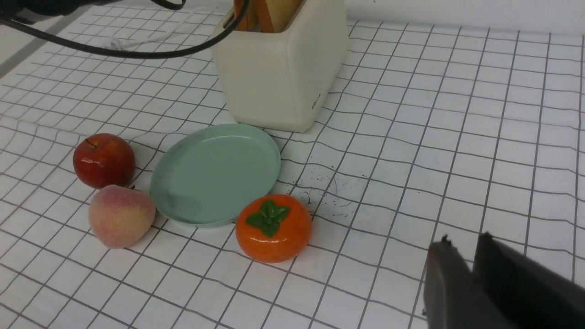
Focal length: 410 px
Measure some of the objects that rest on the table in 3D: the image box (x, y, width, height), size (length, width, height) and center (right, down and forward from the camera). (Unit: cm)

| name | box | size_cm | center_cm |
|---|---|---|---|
| orange persimmon | [235, 195, 77, 68] | [7.7, 7.6, 5.9] | [-1.8, 8.5, 48.6] |
| peach | [89, 185, 67, 64] | [6.3, 6.0, 7.7] | [-21.0, 7.5, 53.3] |

